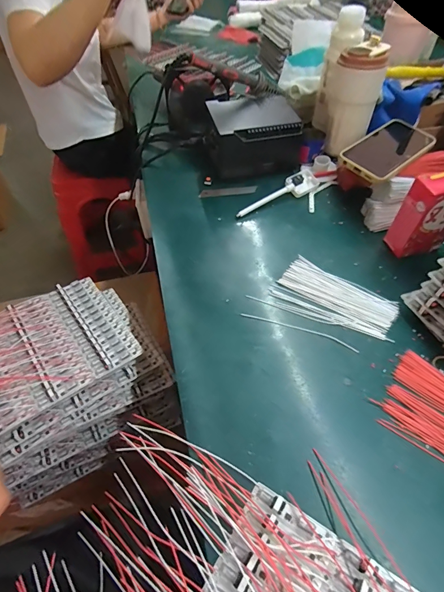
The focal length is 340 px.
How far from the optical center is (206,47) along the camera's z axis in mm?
893

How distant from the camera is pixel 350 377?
0.365 m

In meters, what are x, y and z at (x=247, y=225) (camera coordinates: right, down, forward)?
(0.038, -0.106, 0.510)

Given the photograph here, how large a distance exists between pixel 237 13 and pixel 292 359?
113.1 cm

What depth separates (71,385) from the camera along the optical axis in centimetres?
44.2

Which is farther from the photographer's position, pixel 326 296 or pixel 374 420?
pixel 326 296

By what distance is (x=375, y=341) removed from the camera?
0.393 metres

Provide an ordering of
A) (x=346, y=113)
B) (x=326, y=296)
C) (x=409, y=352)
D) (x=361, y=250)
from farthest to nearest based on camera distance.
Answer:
(x=346, y=113) > (x=361, y=250) > (x=326, y=296) > (x=409, y=352)

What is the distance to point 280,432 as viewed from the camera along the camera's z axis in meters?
0.329

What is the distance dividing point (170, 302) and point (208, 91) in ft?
1.415

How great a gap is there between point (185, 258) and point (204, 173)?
0.577ft

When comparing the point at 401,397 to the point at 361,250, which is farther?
the point at 361,250

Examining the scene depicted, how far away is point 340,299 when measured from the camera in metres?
0.426

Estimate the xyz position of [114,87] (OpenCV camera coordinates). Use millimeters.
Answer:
(-281, -542, 877)

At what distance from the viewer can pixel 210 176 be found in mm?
561

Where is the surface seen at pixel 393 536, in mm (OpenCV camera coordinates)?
(140, 198, 277)

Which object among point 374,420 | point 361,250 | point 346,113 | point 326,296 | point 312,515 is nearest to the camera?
point 312,515

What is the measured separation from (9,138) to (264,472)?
7.712 ft

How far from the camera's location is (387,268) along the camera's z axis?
1.514 feet

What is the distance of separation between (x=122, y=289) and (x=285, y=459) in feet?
2.101

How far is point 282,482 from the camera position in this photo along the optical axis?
30.3 centimetres

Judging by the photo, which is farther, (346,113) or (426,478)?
(346,113)

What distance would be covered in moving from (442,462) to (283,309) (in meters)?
0.216
